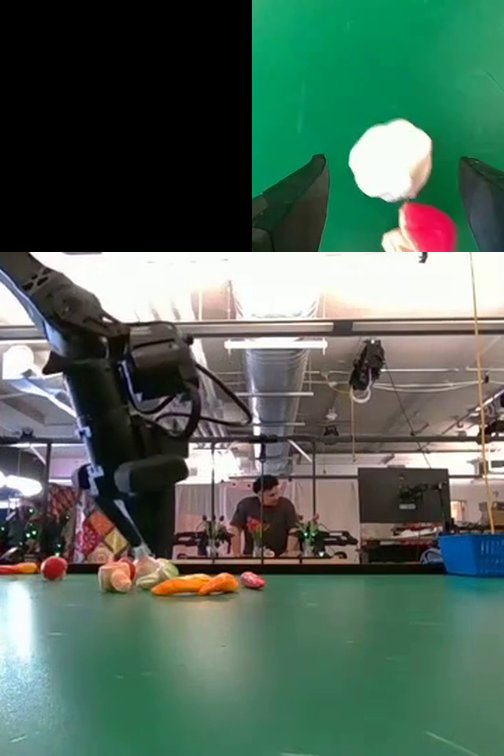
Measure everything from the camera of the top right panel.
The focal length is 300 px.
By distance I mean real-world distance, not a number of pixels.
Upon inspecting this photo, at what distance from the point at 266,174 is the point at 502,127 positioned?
0.121 m

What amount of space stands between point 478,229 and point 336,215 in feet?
0.257

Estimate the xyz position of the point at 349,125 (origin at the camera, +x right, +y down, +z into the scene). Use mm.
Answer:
(-15, 0, 151)

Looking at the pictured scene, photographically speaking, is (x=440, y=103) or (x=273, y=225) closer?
(x=273, y=225)

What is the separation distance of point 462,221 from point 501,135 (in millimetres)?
45

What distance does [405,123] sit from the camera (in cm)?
14.6

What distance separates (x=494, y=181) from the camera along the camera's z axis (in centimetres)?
8.5

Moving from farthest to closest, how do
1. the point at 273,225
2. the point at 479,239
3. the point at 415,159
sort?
1. the point at 415,159
2. the point at 479,239
3. the point at 273,225

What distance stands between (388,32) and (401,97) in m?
0.034

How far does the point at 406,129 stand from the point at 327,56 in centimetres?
5.5

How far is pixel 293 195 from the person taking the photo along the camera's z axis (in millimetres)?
75

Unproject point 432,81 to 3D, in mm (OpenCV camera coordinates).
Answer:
(27, -22, 148)

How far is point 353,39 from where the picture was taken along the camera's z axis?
0.152 metres

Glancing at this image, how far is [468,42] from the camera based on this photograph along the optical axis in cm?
14.6

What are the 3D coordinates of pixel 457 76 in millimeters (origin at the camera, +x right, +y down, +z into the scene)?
(39, -24, 146)

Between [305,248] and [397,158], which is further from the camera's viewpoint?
[397,158]

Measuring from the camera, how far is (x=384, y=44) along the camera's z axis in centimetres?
15.1

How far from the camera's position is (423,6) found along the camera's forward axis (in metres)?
0.149

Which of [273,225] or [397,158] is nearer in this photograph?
[273,225]

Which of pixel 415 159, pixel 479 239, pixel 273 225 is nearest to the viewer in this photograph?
pixel 273 225

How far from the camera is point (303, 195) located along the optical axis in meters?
0.076

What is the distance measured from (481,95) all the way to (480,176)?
0.216ft

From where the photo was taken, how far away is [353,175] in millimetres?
151
